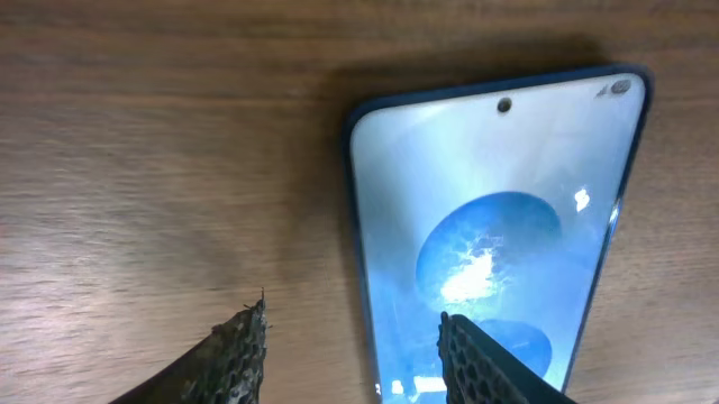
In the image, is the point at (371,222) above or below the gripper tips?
above
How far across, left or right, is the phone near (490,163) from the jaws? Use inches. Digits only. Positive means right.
1.3
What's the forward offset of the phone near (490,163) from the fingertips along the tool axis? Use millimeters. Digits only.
12
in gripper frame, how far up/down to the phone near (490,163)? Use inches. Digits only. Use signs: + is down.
-1.7
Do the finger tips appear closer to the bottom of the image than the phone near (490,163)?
yes
